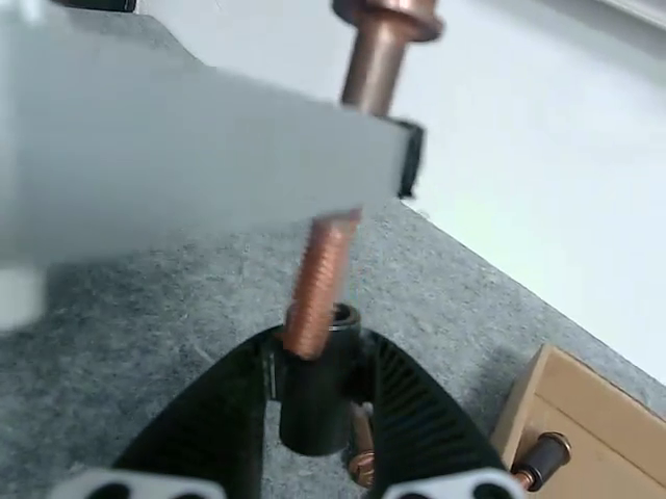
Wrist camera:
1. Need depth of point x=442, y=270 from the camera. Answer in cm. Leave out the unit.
43.4
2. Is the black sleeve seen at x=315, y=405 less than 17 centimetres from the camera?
yes
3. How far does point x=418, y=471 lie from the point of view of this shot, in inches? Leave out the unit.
3.1
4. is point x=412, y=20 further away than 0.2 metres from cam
no
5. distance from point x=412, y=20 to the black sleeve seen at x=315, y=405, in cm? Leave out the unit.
8.5
